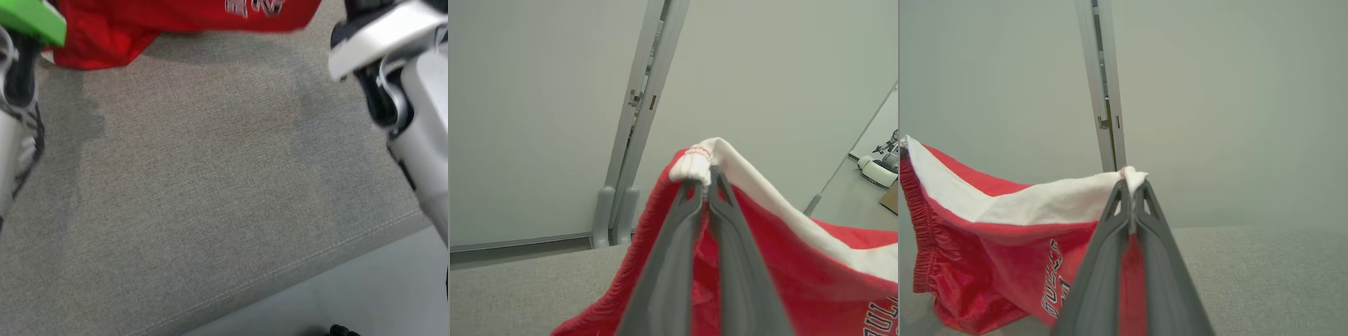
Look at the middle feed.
please estimate depth for the point at [638, 73]
A: 48.8 centimetres
B: 27.7 centimetres
C: 86.0 centimetres
Answer: A
Check if the point at [751, 131] is closer to camera than the point at [615, 37].
A: No
B: Yes
Answer: A
How far apart, point to point, are the point at [615, 37] and the point at [638, 73]?
A: 4.1 centimetres
B: 8.0 centimetres
Answer: B
how much further is the point at [734, 48] than the point at [468, 141] from the cam
A: 9.4 centimetres
B: 5.6 centimetres
C: 15.8 centimetres
Answer: A
Quick one: depth of the point at [807, 74]?
A: 37.3 centimetres
B: 66.0 centimetres
Answer: B
From the camera, how far is the point at [674, 111]?
A: 110.6 centimetres
B: 57.0 centimetres
Answer: B
Judging from the image, how far is the point at [807, 74] from the point at [468, 141]?
A: 49.7 centimetres
B: 147.7 centimetres
C: 85.7 centimetres
D: 28.8 centimetres
Answer: C
